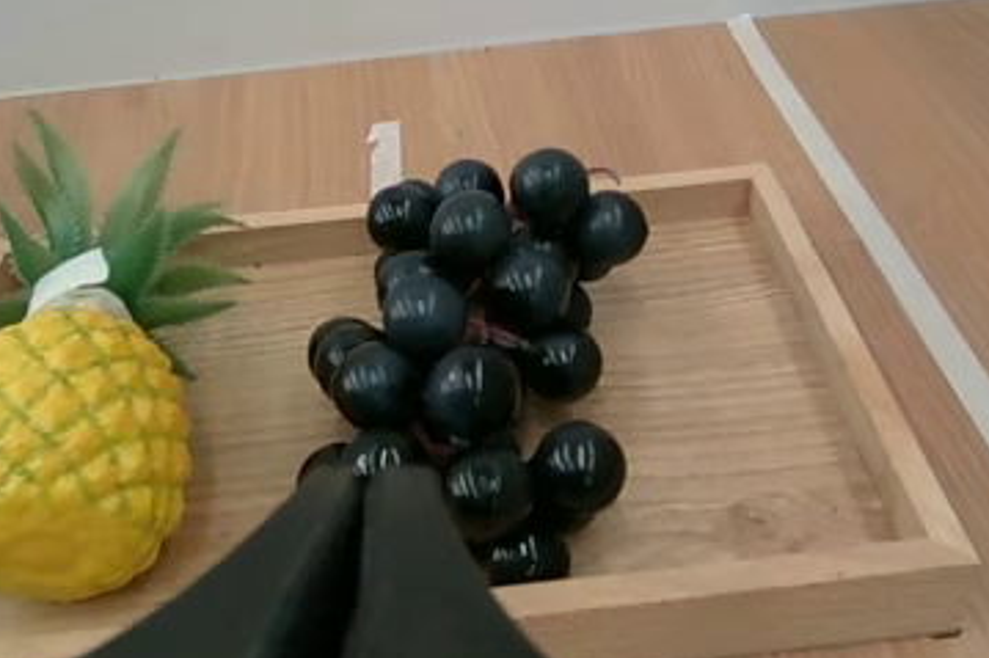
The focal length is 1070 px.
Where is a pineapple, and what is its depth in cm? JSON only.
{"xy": [59, 439], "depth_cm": 22.7}
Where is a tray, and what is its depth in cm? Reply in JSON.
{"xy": [844, 585], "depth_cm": 22.7}
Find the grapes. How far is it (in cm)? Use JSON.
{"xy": [480, 351], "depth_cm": 24.1}
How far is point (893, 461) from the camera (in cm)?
25.2
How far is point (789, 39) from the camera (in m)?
0.477
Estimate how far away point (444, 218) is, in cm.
28.0
